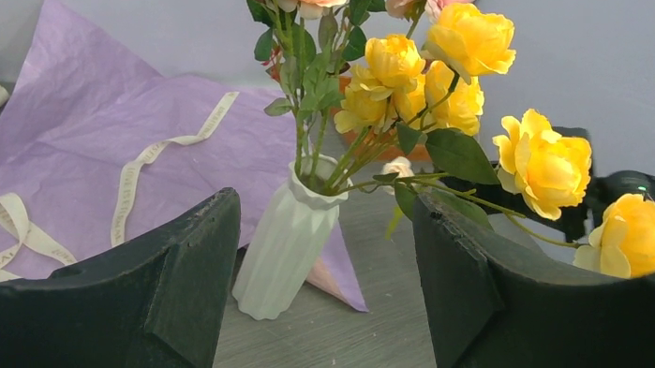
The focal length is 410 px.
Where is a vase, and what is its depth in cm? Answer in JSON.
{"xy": [296, 225], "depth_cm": 42.0}
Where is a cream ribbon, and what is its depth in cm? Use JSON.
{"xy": [7, 206], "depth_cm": 48.2}
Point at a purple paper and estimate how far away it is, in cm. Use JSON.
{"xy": [95, 106], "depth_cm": 68.8}
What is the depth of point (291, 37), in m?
0.322
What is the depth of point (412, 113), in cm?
29.1
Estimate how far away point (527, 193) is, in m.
0.238
